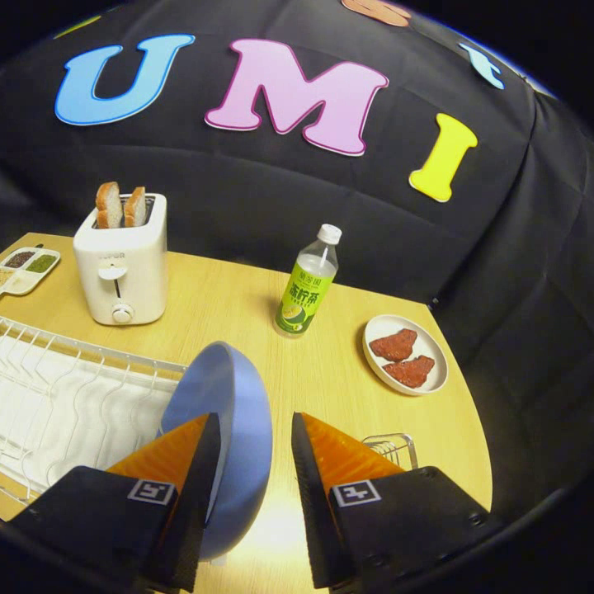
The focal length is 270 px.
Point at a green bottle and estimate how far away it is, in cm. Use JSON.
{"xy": [313, 273], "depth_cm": 34.1}
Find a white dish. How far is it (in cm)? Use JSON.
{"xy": [384, 327], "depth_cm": 48.5}
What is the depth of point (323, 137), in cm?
41.8
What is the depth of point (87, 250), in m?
0.254
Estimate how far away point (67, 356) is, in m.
0.284
